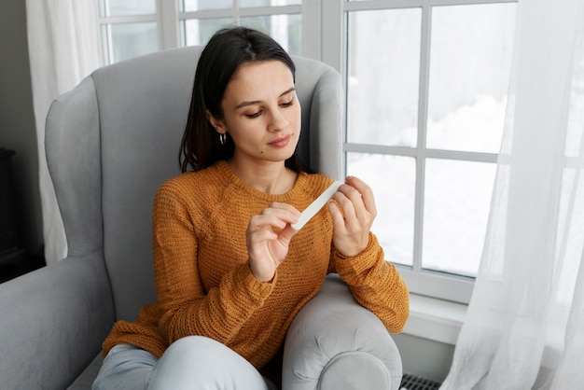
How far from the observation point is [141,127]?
1.47 metres

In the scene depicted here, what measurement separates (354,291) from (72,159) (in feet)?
2.37

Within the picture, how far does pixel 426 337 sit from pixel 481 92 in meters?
0.73

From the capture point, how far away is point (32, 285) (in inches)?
50.1

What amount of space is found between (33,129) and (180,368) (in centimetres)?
210

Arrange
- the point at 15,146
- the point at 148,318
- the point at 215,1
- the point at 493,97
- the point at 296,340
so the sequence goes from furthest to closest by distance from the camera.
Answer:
the point at 15,146, the point at 215,1, the point at 493,97, the point at 148,318, the point at 296,340

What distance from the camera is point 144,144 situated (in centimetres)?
147

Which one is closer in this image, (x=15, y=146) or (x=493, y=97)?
(x=493, y=97)

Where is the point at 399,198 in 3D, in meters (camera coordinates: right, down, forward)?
(0.35, 0.01, 1.96)

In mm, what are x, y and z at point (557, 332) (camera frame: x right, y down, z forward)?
(655, 340, 1491)

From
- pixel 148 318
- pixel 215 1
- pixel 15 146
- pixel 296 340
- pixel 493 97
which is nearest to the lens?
pixel 296 340

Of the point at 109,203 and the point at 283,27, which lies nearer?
the point at 109,203

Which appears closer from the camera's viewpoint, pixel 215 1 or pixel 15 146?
pixel 215 1

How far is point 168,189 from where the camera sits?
120 cm

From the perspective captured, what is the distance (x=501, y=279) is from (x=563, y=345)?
203 millimetres

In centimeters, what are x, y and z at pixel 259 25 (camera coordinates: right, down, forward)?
(-11, -56, 199)

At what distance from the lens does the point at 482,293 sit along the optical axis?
152 cm

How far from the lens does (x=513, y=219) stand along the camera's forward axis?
1.45 metres

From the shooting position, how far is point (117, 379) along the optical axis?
1.12m

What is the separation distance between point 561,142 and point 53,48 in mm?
1738

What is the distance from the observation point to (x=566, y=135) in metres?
1.33

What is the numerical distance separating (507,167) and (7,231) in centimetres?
211

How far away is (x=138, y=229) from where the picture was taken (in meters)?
1.48
